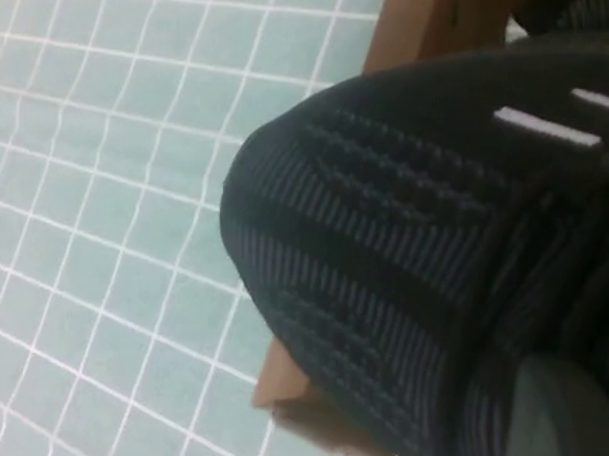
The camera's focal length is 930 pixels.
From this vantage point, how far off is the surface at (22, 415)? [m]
0.604
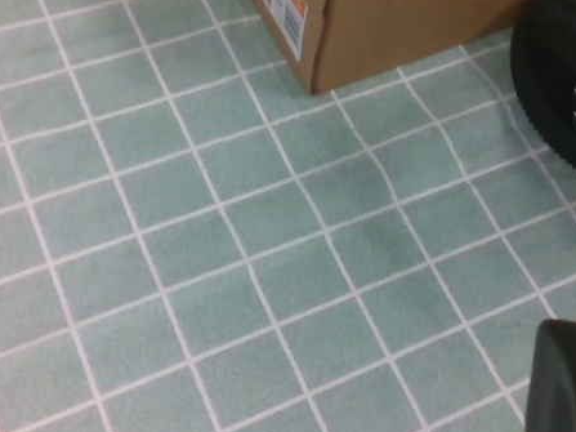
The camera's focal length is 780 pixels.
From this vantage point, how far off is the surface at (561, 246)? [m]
0.429
